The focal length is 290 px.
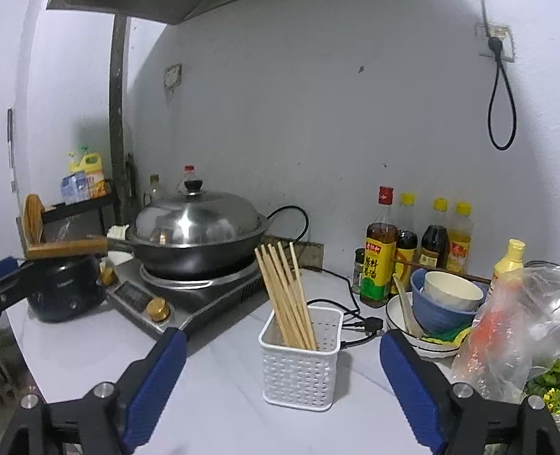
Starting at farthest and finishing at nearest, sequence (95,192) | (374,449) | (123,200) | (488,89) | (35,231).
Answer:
(123,200)
(95,192)
(35,231)
(488,89)
(374,449)

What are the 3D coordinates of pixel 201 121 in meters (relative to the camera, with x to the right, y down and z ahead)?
(-0.260, -0.358, 0.902)

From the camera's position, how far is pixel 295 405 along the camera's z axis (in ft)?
1.133

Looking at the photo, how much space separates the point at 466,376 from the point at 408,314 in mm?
249

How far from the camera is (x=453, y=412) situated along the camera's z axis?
5.9cm

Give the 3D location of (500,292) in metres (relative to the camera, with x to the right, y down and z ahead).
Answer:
(0.237, 0.064, 0.237)

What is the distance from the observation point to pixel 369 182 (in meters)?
0.674

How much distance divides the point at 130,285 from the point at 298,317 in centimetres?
38.2

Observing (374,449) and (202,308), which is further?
(202,308)

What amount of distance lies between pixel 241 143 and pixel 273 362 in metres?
0.672

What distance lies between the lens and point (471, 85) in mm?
480

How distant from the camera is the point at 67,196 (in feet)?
2.976

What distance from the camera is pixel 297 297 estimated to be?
0.405 m

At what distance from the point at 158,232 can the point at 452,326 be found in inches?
21.97

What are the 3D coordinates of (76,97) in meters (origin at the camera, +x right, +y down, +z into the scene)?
(-0.911, -0.612, 0.967)

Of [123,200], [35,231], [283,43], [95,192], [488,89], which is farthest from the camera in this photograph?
[123,200]

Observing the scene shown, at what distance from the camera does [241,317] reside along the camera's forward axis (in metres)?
0.579

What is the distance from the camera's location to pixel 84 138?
3.424 feet

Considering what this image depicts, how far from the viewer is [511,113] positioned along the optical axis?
0.444 m

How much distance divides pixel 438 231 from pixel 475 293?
0.163 m

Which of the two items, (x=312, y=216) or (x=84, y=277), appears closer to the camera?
(x=84, y=277)

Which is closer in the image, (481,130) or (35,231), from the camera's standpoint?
(481,130)

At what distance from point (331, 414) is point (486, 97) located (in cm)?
68.8
